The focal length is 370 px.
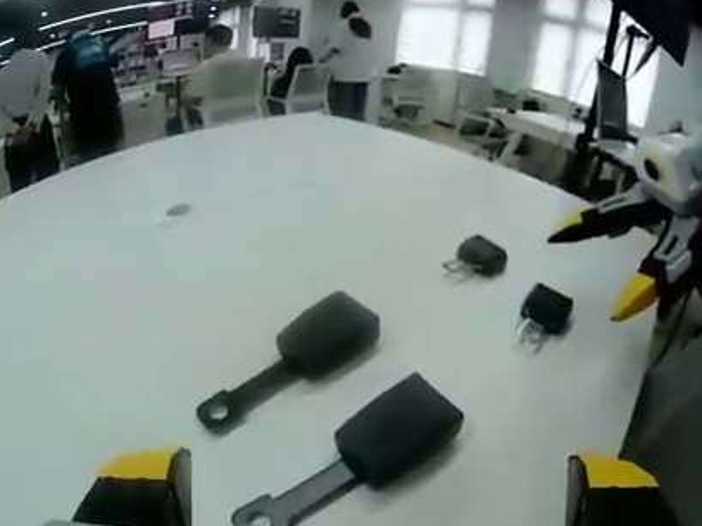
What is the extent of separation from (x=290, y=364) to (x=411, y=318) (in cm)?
12.4

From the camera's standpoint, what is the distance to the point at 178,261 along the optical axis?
38.7 cm

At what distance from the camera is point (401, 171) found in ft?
2.332

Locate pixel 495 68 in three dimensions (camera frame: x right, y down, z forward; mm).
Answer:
(1870, -2625, 4078)

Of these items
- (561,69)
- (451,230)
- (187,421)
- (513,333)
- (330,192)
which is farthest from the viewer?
(561,69)

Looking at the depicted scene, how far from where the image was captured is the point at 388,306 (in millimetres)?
344

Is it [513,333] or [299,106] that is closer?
[513,333]

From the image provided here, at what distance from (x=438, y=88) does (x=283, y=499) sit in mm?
4609

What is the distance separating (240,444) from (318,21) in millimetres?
6997

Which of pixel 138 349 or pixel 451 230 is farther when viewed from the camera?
pixel 451 230

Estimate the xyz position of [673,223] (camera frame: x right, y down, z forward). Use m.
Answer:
(0.296, -0.042, 0.238)

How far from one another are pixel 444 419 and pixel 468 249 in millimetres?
249

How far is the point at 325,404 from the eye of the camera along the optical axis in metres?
0.245

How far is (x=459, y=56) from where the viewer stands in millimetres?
4338

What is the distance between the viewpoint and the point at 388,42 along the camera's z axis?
16.168 ft

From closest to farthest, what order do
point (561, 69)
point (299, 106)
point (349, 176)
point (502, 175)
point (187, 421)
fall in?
point (187, 421)
point (349, 176)
point (502, 175)
point (299, 106)
point (561, 69)

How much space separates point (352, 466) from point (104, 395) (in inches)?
7.79

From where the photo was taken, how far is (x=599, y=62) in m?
0.700

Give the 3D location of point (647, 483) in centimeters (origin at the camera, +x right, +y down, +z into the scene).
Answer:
(7.9, 5.9, 6.0)

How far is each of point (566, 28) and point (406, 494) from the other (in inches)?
200.11

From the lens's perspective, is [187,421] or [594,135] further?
[594,135]

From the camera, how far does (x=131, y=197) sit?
542 mm

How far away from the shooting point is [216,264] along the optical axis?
386 millimetres
